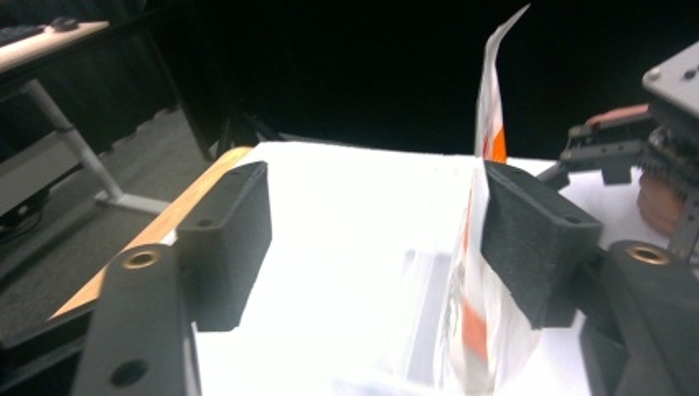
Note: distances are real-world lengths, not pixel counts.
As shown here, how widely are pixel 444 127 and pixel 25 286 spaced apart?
63.95 inches

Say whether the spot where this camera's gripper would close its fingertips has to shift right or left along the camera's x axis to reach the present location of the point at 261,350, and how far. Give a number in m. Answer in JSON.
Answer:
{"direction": "left", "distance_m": 0.076}

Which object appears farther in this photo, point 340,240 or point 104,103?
point 104,103

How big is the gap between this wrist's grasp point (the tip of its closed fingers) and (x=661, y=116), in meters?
0.21

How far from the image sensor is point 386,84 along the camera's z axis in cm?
119.5

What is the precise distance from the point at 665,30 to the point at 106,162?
2.35 m

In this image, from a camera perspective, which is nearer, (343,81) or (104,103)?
(343,81)

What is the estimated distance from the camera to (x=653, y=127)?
0.803 ft

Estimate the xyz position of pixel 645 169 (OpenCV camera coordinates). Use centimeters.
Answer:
(20.6, -2.0, 24.5)

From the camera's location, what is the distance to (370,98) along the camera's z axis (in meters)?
1.26

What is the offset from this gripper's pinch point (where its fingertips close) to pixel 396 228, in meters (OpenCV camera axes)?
(0.038, 0.025, 0.246)

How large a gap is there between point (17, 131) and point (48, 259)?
669mm

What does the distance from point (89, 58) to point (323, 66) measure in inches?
58.51

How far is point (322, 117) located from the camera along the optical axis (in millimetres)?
1408

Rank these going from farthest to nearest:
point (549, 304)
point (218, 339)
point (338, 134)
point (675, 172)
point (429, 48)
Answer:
point (338, 134), point (429, 48), point (218, 339), point (675, 172), point (549, 304)

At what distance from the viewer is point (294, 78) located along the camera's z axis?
134.5cm

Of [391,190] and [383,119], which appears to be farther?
[383,119]

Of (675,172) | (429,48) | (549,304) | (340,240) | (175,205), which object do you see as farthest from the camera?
(429,48)

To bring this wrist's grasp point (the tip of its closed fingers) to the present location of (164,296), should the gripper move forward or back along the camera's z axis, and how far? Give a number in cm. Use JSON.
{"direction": "back", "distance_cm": 5.3}

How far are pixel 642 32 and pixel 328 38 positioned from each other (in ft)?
2.73

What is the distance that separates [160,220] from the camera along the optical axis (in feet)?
1.46

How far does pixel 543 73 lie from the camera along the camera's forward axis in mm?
876

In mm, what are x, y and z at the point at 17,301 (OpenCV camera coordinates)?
(-1181, 371, 1267)

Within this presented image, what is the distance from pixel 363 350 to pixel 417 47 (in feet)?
3.30

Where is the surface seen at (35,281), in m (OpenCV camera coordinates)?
(-1.172, 0.315, 1.328)

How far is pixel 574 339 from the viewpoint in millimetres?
244

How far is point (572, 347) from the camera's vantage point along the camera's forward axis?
0.786 feet
